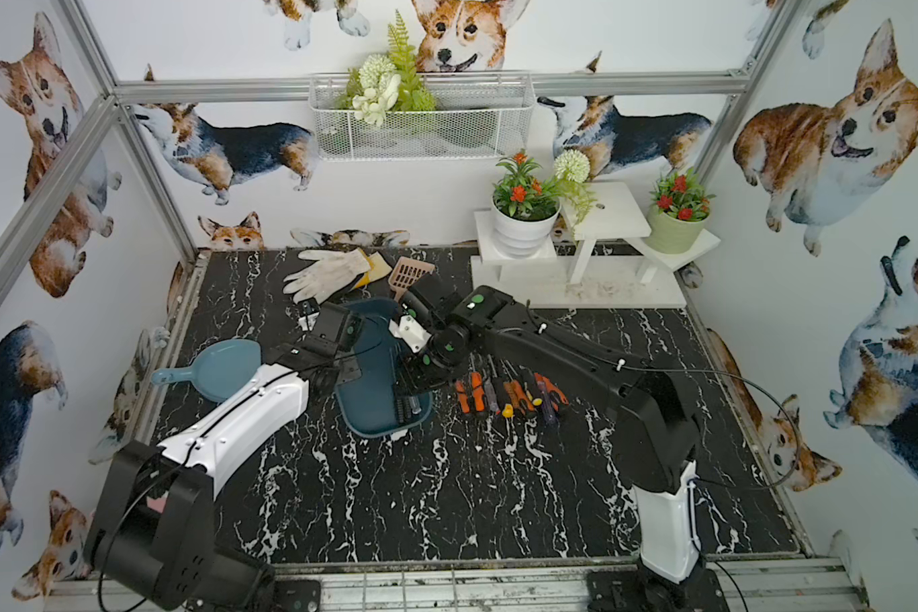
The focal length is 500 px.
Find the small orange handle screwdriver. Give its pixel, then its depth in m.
(520, 391), 0.967 m
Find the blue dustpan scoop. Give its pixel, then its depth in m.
(212, 370), 1.029 m
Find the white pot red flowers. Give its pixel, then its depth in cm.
(525, 207), 88.9 cm
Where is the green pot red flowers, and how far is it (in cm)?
(677, 215), 93.8 cm
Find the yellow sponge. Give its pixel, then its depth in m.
(379, 266), 1.191 m
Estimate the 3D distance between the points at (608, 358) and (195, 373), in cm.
80.0
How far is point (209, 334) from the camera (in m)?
1.082
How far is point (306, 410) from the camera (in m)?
0.621
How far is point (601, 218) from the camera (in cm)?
98.7
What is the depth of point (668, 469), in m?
0.517
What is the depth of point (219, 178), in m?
1.117
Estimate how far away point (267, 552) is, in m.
0.804
